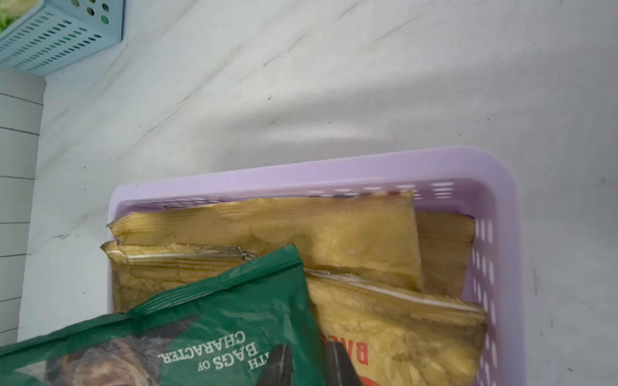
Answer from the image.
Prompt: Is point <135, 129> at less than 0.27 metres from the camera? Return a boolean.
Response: false

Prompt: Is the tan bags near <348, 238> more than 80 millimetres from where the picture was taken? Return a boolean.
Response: true

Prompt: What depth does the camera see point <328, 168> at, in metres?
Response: 0.124

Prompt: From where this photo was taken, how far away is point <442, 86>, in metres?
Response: 0.180

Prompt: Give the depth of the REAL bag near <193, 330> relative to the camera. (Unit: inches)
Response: 5.3

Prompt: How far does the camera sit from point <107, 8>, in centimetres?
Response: 35.9

